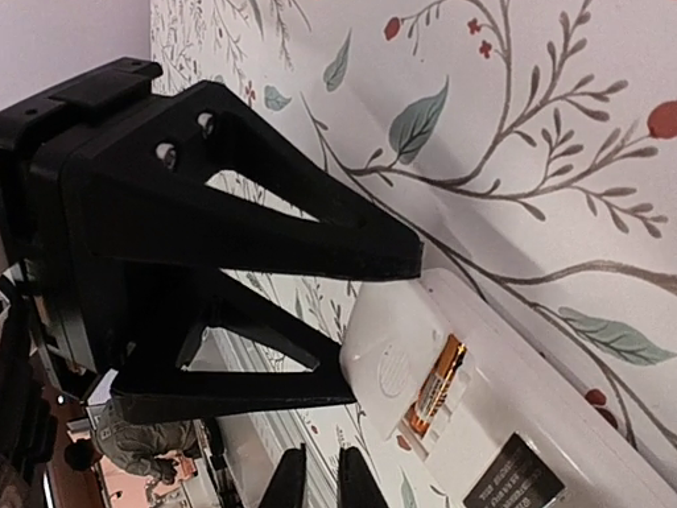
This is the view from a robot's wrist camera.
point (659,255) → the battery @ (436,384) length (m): 0.066
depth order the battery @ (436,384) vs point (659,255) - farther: battery @ (436,384)
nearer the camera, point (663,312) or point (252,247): point (663,312)
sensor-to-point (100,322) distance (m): 0.110
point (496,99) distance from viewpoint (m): 0.095
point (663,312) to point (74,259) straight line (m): 0.123
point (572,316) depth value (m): 0.090
